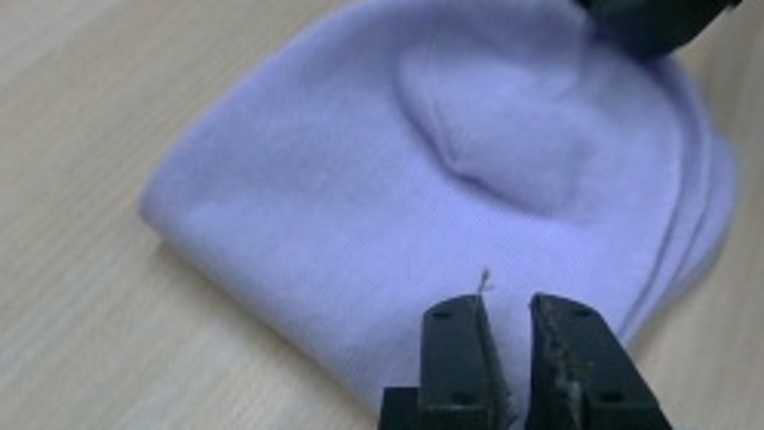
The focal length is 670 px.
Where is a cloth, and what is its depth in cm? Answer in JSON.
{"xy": [480, 167], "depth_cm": 12.3}
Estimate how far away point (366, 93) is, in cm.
12.0
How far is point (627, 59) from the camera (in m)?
0.137
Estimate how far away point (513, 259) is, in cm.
11.9
